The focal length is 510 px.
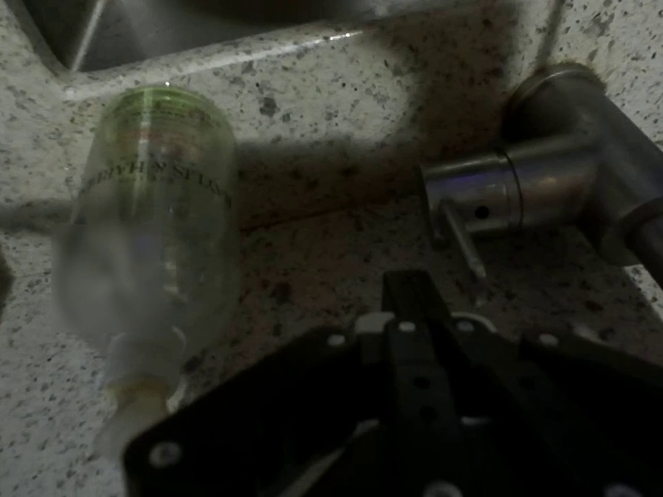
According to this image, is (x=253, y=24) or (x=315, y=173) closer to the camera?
(x=253, y=24)

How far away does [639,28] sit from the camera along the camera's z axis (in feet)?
0.910

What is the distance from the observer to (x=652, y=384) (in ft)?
0.346

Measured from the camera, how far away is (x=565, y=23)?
10.54 inches

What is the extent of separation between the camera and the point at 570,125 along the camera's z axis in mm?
263

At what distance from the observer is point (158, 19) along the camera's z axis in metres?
0.301

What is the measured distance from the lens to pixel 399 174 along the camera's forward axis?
1.061 ft

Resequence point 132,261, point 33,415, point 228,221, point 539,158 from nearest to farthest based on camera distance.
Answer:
point 132,261 → point 228,221 → point 539,158 → point 33,415

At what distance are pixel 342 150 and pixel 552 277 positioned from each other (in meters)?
0.138

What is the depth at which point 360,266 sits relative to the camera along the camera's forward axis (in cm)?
30.3

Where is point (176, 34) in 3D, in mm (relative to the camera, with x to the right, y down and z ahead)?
(-88, -121, 284)

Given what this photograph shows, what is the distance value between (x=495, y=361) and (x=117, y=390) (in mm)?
123

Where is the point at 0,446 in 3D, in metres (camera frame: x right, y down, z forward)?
(-0.172, 0.103, 0.257)

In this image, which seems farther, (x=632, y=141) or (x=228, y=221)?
(x=632, y=141)

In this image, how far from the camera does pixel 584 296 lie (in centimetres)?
27.2

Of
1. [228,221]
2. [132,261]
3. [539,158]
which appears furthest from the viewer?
[539,158]

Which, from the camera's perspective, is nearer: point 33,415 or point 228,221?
point 228,221

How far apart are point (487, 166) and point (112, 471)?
0.215 metres

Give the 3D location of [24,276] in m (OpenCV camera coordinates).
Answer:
(-0.207, 0.019, 0.334)

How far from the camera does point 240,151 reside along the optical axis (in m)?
0.291

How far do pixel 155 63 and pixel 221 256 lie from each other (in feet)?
0.376

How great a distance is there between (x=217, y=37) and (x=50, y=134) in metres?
0.103
